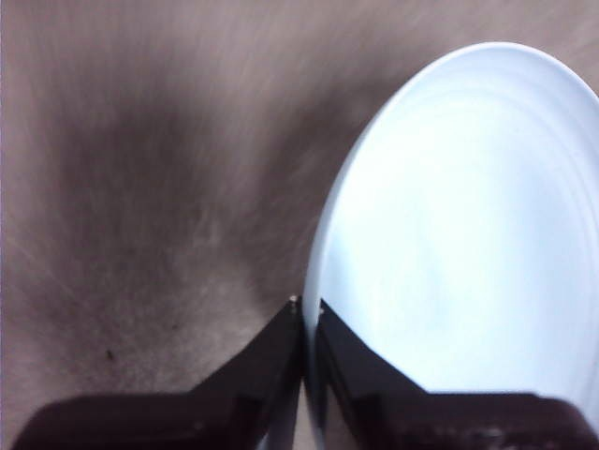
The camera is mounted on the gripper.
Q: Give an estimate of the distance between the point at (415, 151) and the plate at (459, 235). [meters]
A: 0.045 m
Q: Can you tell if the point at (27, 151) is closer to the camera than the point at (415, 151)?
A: no
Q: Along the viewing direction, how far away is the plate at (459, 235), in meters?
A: 0.187 m
